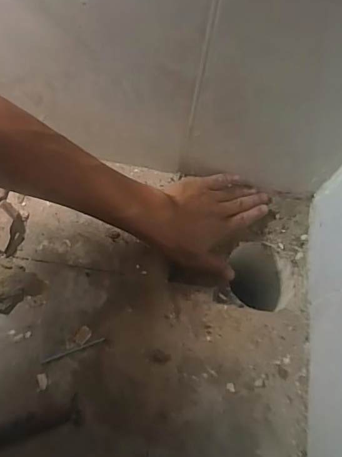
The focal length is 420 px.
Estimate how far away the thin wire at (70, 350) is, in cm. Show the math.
Endpoints: (41, 363), (105, 338)
Actual size ≈ 7.5 cm
Apparent size = √((105 − 41)² + (363 − 338)²) = 69 px
Depth = focal length × actual size / apparent size = 420 × 7.5 / 69 = 45.7 cm
